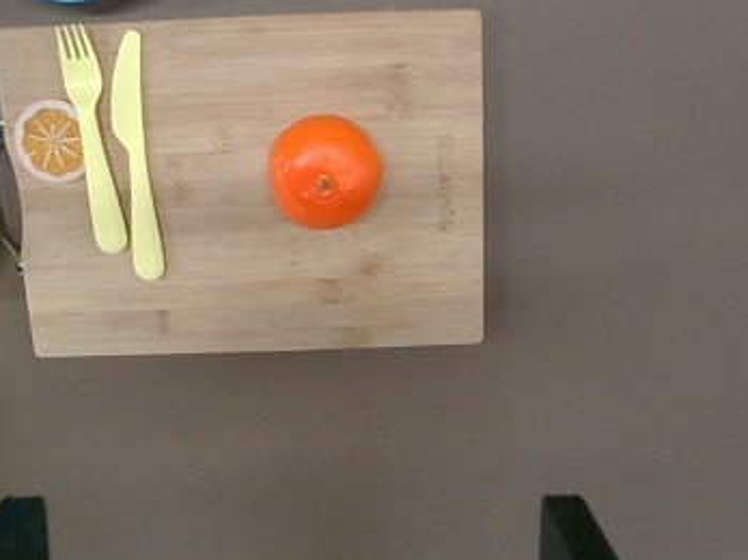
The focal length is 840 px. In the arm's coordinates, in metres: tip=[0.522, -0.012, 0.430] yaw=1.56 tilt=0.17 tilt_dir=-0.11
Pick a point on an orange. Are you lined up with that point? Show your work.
Orange: pixel (326, 162)
Where the gripper would land: (342, 145)
Gap right in the image ≈ -0.010 m
Gap up in the image ≈ -0.010 m
Image right, in the arm's axes = (cos(yaw), sin(yaw)) = (cos(1.56), sin(1.56)) = (0.011, 1.000)
Image up, in the arm's axes = (-sin(yaw), cos(yaw)) = (-1.000, 0.011)
Move = gap right · image right + gap up · image up = -0.010 · (0.011, 1.000) + (-0.010) · (-1.000, 0.011) = (0.010, -0.010) m
Goal = tip + move = (0.522, -0.012) + (0.010, -0.010) = (0.532, -0.022) m
Length of the move = √(0.010² + (-0.010)²) = 0.014 m
Lined up (within 0.02 m)? 0.014 < 0.02, so yes
